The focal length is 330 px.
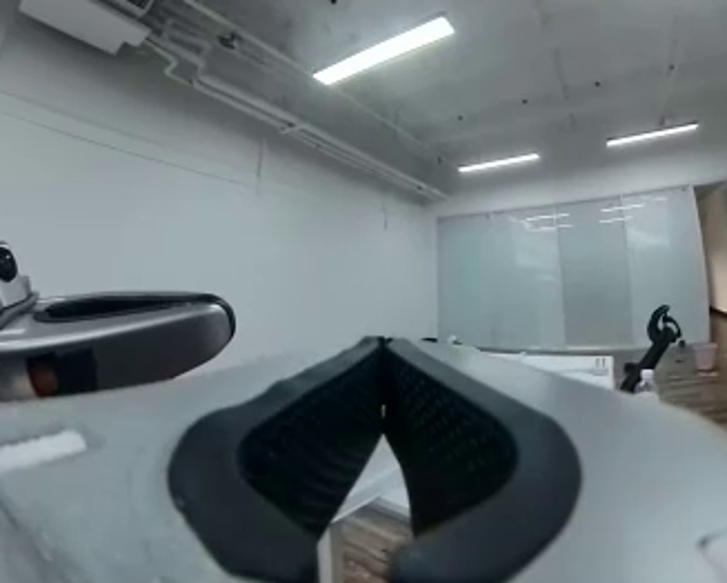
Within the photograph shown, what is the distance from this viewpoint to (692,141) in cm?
323.4

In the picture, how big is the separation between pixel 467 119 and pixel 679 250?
3662mm

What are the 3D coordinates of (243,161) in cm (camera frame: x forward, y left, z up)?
(316.3, 126.5, 127.4)

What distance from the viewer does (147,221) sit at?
8.287 feet

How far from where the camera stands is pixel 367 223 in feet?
15.399

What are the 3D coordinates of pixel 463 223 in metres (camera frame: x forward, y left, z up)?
(5.730, -1.785, 1.147)

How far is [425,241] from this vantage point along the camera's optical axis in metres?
5.858

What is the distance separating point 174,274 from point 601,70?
201.23 inches

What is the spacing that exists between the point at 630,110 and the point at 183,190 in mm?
5948

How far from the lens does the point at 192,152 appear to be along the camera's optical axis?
108.04 inches

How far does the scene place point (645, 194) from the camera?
12.527 ft

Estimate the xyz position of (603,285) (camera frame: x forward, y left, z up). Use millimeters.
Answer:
(4316, -3446, -121)

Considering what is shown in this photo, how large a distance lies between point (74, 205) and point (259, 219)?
1716 mm

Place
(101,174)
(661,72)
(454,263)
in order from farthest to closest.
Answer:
(454,263), (661,72), (101,174)

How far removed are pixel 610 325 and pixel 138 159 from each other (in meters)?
5.963

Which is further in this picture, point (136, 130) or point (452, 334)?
point (452, 334)

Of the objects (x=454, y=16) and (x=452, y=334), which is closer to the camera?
(x=454, y=16)

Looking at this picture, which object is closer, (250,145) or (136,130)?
(136,130)

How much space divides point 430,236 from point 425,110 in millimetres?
2403

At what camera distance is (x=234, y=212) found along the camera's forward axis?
123.47 inches

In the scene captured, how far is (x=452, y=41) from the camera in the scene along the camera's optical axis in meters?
2.672

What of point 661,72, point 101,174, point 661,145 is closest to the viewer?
point 101,174

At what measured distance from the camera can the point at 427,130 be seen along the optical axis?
4.815 meters
